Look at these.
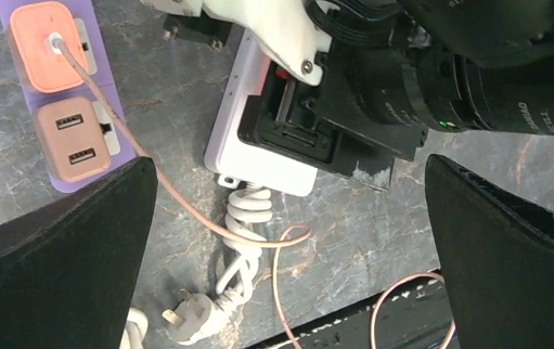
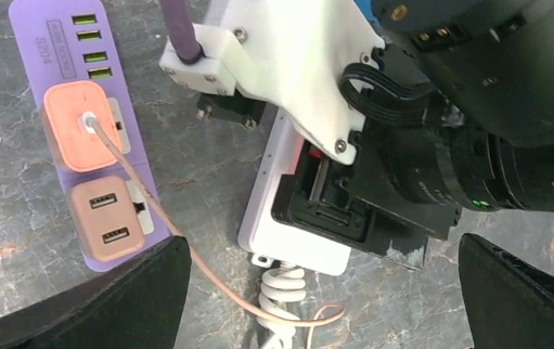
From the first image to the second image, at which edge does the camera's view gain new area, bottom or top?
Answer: Top
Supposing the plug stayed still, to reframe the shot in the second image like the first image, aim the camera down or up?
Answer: Down
